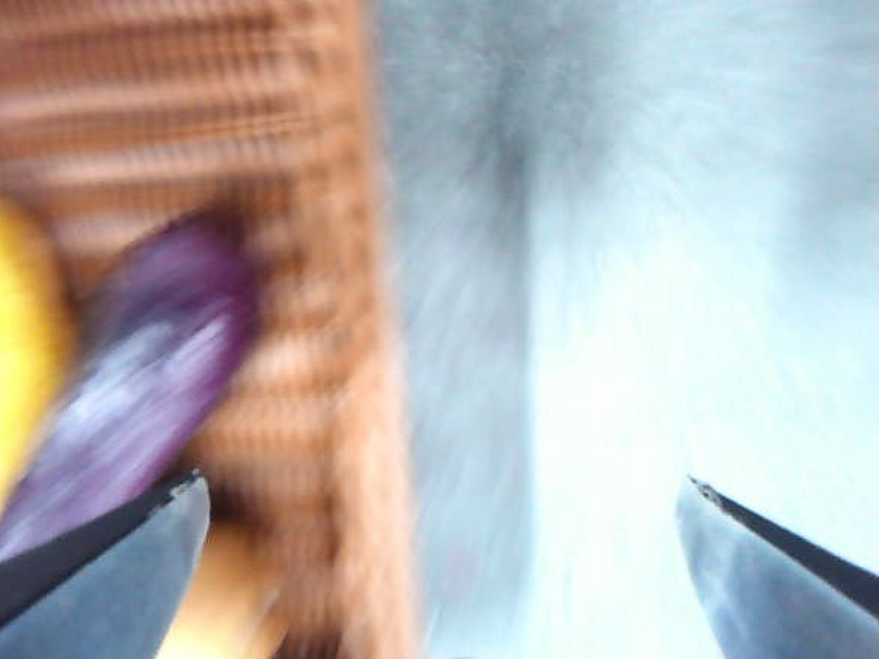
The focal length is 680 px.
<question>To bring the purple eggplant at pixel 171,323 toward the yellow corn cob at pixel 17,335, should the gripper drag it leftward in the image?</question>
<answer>yes</answer>
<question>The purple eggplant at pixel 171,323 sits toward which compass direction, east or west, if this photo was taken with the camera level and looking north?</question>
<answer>west</answer>
